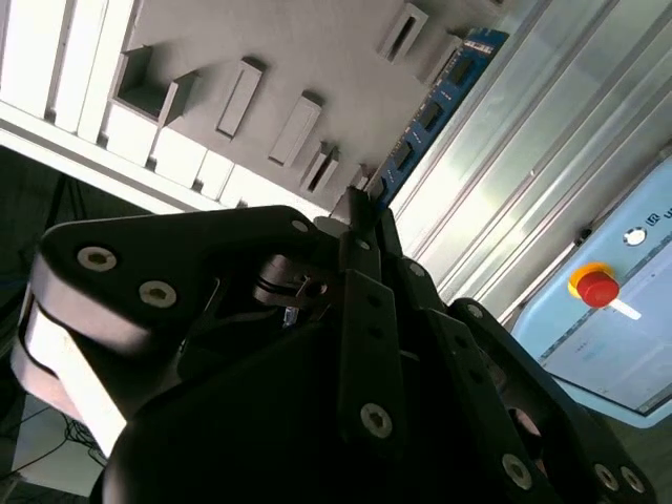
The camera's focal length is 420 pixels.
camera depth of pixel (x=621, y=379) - 416 millimetres
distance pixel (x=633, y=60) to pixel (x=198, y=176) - 336 millimetres
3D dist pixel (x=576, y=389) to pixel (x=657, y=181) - 224 millimetres
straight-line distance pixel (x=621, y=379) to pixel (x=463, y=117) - 319 millimetres
